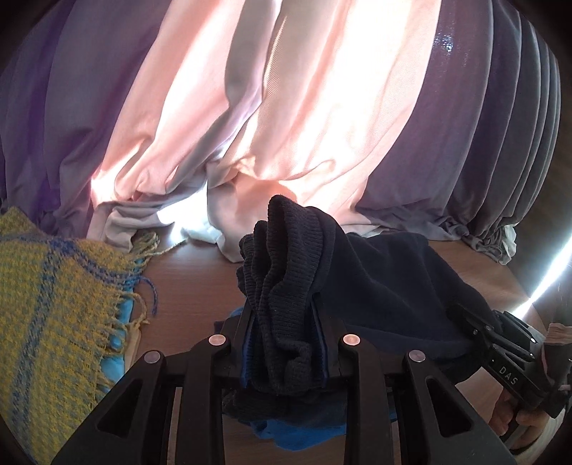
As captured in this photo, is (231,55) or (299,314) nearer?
(299,314)

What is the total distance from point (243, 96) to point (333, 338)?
0.238 m

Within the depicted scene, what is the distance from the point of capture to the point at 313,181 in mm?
335

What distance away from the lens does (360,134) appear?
272 millimetres

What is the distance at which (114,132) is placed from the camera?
0.220 metres

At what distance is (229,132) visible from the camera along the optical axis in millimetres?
237

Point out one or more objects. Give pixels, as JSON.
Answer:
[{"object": "bright blue cloth", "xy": [297, 436]}, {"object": "dark navy pants", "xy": [386, 272]}]

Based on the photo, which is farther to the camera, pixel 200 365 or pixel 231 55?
pixel 231 55

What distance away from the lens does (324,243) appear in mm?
108

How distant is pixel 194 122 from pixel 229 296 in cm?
25.7

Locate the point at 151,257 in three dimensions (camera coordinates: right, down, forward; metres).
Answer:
(-0.229, 0.027, 0.336)

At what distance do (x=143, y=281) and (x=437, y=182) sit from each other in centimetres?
58.3

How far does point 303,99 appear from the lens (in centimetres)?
21.9

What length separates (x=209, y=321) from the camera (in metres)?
0.276

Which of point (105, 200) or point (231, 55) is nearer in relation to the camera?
point (231, 55)

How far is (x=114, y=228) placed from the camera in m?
0.323

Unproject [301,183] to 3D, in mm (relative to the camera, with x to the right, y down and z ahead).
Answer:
(29, -92, 340)
